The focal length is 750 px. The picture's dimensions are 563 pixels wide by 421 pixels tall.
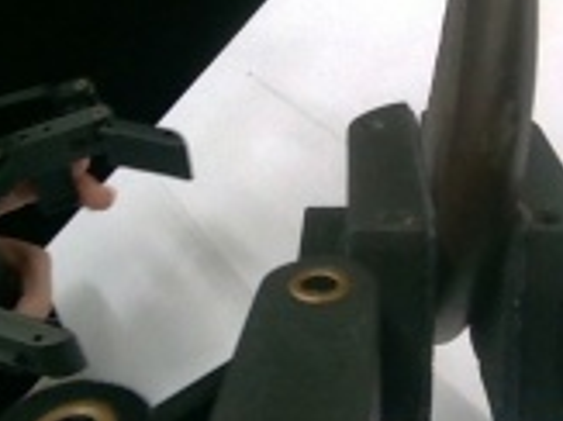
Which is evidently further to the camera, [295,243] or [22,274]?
[295,243]

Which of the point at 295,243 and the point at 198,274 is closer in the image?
the point at 295,243

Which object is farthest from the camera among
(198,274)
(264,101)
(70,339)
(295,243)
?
(264,101)

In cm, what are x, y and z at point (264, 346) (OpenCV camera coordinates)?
(-0.1, 1.2, 6.7)

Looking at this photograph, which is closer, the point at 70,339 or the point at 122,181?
the point at 70,339

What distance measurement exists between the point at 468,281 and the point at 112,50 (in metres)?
1.114

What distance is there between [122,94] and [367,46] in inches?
31.04

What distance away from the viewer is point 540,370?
0.079 metres

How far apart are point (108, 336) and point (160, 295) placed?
41mm

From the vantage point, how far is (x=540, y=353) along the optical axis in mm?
79

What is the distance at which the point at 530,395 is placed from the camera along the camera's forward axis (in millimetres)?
81

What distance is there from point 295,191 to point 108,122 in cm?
11.7

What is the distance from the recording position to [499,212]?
0.079m

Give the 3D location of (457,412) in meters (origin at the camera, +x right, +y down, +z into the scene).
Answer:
(0.068, 0.076, 0.289)

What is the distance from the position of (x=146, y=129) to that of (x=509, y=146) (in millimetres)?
281

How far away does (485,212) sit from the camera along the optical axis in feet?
0.258

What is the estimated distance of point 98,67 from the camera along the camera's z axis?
1.136m

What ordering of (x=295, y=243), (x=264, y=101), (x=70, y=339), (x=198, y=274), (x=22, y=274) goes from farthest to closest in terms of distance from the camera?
1. (x=264, y=101)
2. (x=198, y=274)
3. (x=295, y=243)
4. (x=22, y=274)
5. (x=70, y=339)

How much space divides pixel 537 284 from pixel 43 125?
0.964 ft

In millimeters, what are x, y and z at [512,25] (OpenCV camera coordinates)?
(23, -18, 70)

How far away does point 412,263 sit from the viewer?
0.255 feet

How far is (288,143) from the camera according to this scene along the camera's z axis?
444 millimetres

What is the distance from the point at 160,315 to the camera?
44.4 centimetres
